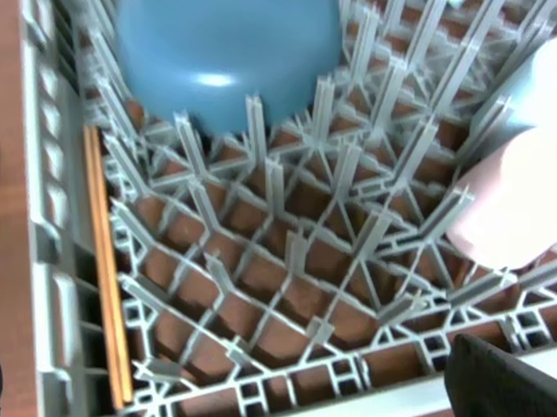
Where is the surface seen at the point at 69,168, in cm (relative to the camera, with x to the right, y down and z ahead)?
(-16.6, -3.2, 32.9)

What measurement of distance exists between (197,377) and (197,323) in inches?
1.70

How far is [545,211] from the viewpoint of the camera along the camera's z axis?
0.871 ft

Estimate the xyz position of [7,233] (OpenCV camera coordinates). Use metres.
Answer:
(-0.244, 0.023, 0.365)

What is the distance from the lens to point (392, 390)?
294 mm

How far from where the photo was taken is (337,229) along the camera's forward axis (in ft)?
1.179

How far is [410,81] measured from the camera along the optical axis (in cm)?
40.6

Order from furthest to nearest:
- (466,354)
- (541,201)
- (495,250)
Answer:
(495,250)
(541,201)
(466,354)

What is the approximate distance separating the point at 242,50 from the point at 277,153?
94mm

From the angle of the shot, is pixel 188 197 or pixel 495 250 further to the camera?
pixel 188 197

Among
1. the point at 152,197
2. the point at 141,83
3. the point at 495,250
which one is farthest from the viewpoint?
the point at 152,197

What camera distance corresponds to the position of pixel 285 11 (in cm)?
33.3

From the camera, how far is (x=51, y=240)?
0.917ft

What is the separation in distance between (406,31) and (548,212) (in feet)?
0.789

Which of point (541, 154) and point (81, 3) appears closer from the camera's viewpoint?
point (541, 154)

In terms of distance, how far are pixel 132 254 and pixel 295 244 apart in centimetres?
14.9

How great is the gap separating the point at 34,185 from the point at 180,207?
116 mm

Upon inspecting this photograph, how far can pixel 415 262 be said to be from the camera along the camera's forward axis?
335 millimetres

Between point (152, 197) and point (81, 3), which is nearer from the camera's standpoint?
point (152, 197)

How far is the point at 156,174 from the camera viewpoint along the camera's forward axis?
0.376 meters

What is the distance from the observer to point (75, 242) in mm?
310

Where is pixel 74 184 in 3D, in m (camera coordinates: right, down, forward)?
(-0.166, -0.020, 0.337)

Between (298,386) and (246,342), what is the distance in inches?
1.90
